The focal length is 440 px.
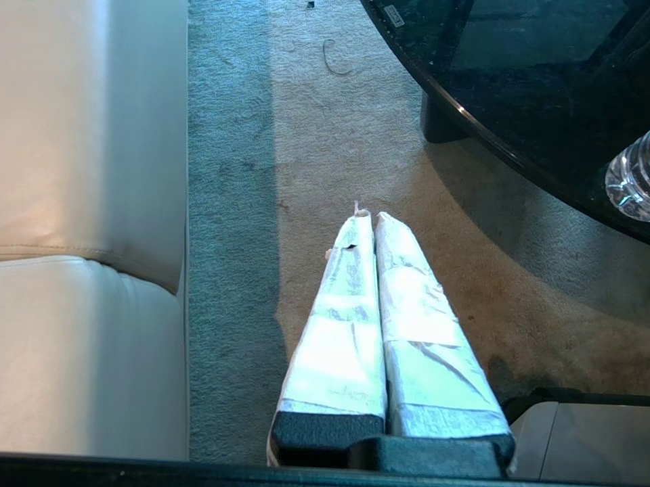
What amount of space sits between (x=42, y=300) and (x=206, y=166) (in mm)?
523

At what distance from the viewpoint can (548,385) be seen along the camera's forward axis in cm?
71.2

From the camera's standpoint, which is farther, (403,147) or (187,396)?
(403,147)

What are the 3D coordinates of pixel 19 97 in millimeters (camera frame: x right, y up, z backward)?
(-276, 132, -398)

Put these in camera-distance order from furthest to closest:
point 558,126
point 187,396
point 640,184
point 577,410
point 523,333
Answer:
point 523,333
point 187,396
point 577,410
point 558,126
point 640,184

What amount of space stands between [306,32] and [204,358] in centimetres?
68.4

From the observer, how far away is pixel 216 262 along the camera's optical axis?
78.4 cm

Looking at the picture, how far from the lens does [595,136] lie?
0.363 metres

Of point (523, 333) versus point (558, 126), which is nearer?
point (558, 126)

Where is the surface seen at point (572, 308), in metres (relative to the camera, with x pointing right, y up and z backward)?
(0.427, -0.113, -0.744)

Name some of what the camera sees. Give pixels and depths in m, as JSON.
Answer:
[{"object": "white sofa", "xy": [32, 168], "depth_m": 0.383}, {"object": "carpet", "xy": [331, 136], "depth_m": 0.850}]

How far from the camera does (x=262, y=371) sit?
0.731 m

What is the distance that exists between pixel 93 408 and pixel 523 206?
0.737 metres

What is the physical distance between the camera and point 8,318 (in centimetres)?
34.5

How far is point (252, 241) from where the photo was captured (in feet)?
2.606

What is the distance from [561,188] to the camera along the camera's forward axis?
35.4 cm

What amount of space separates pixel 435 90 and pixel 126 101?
0.307 m

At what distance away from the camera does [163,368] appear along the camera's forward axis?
47.8 cm
